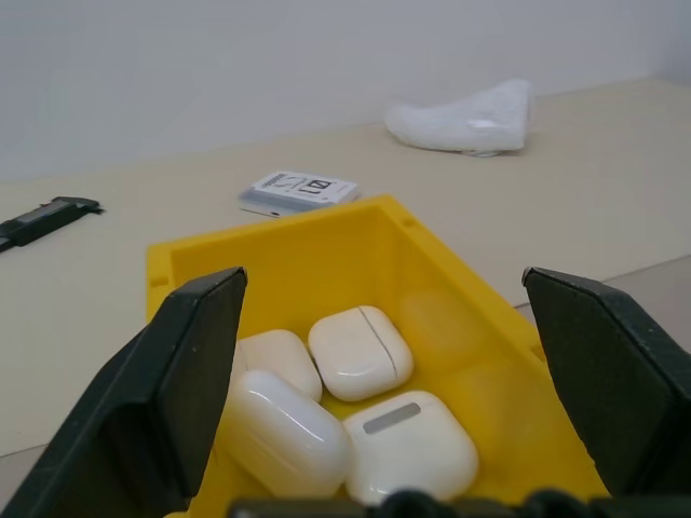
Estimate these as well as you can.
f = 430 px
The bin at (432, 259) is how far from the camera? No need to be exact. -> Close to 7 in.
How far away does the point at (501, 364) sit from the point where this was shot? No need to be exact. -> 6 in.
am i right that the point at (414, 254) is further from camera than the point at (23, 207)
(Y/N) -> N
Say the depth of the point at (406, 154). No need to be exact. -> It's 19 in away.
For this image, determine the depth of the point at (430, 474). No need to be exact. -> Its depth is about 6 in.
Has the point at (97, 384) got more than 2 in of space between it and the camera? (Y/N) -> Y
